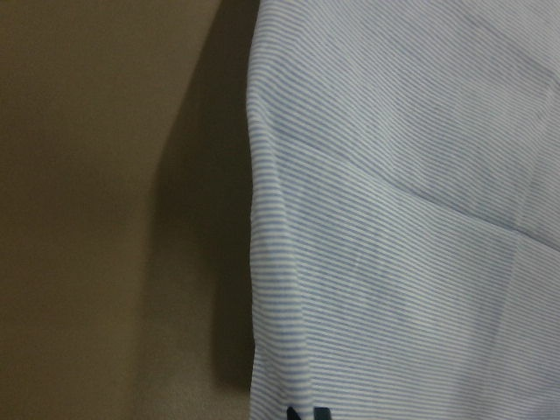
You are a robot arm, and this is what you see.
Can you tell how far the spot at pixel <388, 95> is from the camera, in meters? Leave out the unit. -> 0.221
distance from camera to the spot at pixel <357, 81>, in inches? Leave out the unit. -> 8.2
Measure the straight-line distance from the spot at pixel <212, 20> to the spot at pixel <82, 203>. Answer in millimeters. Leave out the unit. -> 102
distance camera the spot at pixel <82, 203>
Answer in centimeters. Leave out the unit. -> 17.4
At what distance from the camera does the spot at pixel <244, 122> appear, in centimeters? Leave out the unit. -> 19.7
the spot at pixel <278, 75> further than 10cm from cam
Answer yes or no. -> yes
